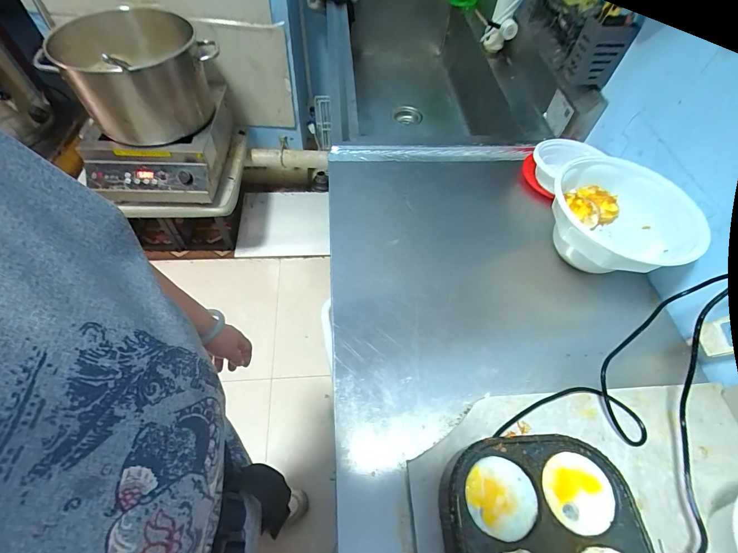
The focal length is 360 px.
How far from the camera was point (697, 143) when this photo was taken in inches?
23.63

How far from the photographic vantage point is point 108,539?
0.161 meters

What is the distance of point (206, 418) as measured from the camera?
8.72 inches

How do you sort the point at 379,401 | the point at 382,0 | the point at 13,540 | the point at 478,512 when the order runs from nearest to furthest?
the point at 13,540 → the point at 478,512 → the point at 379,401 → the point at 382,0

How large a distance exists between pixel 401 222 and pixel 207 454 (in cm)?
57.1

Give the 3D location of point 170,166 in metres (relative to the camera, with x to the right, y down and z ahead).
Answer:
(-0.657, -0.363, 1.178)

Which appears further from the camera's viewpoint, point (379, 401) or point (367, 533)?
point (379, 401)

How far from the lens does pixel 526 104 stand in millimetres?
956

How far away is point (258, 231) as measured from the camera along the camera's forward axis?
1.650 meters

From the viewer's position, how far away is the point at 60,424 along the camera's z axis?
16.1cm

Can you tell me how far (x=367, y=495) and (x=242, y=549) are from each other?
0.211 m

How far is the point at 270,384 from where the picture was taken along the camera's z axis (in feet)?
4.233

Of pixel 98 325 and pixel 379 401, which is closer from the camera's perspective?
pixel 98 325

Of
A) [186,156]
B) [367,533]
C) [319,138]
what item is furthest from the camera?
[319,138]

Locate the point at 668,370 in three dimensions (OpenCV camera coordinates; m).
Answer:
(0.520, 0.164, 0.620)

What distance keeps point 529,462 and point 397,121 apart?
1.131 metres

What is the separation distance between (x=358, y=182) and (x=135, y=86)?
2.669ft

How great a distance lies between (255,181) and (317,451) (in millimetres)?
1332

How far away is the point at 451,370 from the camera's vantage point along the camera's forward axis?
1.834 ft

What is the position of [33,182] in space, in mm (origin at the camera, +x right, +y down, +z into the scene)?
(-182, -51, 193)

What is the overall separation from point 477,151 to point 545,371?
506 mm

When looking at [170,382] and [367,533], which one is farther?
[367,533]

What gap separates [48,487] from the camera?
0.152 meters
